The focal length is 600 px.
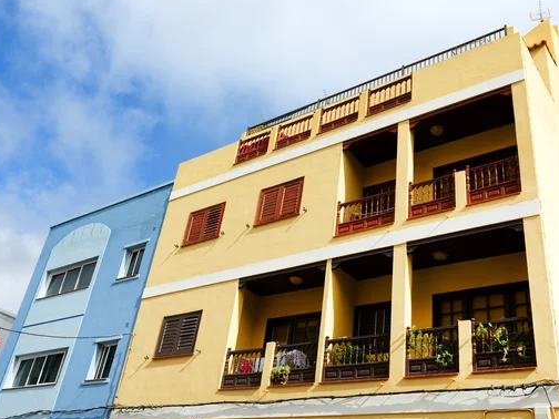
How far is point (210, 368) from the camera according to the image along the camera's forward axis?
14.8 metres

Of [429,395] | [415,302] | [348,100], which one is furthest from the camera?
[348,100]

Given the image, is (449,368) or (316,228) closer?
(449,368)

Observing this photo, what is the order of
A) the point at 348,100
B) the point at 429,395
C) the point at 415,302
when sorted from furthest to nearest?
the point at 348,100 → the point at 415,302 → the point at 429,395

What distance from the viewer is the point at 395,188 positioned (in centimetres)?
1435

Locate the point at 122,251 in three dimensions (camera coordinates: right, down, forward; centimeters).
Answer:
(-523, 139, 1992)

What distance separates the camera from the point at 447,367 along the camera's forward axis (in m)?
11.1

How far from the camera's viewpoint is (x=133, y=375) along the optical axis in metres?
16.4

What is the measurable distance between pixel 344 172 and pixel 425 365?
19.7 feet

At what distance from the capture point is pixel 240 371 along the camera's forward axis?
14327 mm

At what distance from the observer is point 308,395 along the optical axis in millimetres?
12428

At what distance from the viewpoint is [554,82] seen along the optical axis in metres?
15.0

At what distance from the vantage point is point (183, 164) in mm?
20337

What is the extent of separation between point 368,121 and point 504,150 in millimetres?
3460

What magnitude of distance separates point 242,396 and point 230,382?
0.73 m

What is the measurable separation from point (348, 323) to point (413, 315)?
1525mm

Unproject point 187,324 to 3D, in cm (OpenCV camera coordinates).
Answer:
(-249, 312, 1622)

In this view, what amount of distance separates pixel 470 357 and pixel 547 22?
32.2 ft

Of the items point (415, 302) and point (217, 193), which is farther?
point (217, 193)

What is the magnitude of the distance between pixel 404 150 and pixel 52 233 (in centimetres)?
1527

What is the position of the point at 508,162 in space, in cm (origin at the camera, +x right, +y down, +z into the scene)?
(493, -101, 1281)

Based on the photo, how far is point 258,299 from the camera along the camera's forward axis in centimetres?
1679

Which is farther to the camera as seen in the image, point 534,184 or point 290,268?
point 290,268
